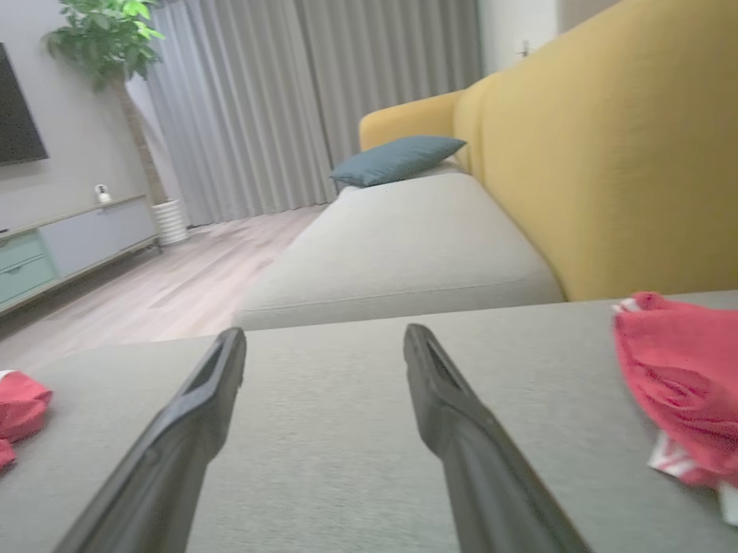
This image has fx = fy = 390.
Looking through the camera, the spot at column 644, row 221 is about 0.50 meters away.
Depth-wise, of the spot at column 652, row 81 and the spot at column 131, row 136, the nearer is the spot at column 652, row 81.
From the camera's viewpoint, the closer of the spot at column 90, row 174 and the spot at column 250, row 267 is the spot at column 250, row 267.
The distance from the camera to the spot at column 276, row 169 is 3.85 meters.
